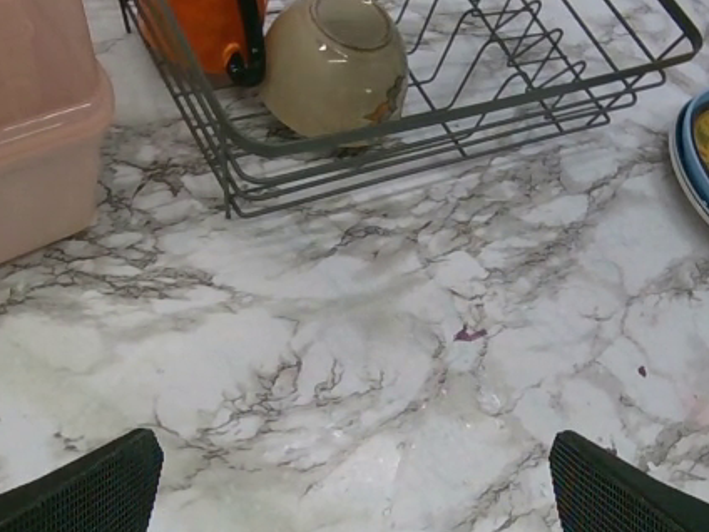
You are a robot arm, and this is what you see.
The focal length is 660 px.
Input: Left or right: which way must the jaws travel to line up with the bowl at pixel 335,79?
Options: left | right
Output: left
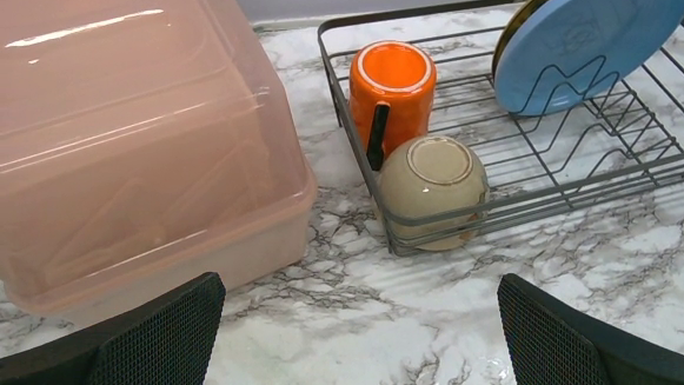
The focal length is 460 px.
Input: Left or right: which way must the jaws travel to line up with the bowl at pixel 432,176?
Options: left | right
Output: right
